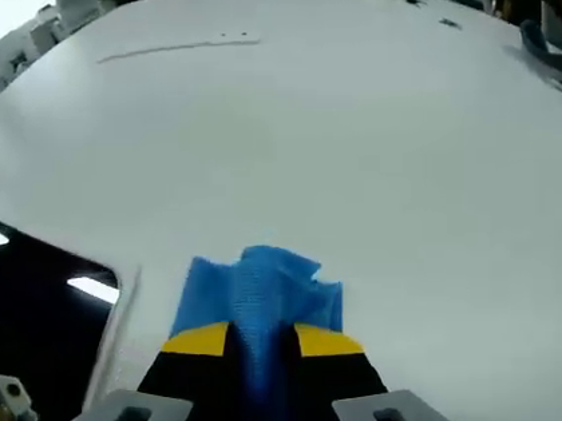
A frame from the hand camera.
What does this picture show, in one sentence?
It shows a gripper holding a blue cloth over a large white surface.

The surface at (291, 293) and the surface at (356, 72): which is further from the camera? Answer in JSON.
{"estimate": "surface at (356, 72)"}

Calculate the distance from the blue cleaning cloth at (256, 298) to the surface at (356, 72). Give it in inches. Answer in JSON.
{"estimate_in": 10.1}

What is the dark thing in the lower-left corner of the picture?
It is a glossy black panel or opening with a pale rim and a bright streak of reflected light.

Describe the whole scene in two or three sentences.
A gripper with black and yellow fingers holds a piece of blue cloth over a broad, smooth white surface. A dark, glossy panel with a pale rim and a bright reflection is at the lower left. A few blurry objects can be seen along the far edges of the white surface.

How far back from the lens is the blue cleaning cloth at (256, 298), in inches? Answer in JSON.
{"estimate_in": 4.3}

Depth to the surface at (414, 10), please. Give it in inches. Answer in JSON.
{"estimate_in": 18.4}

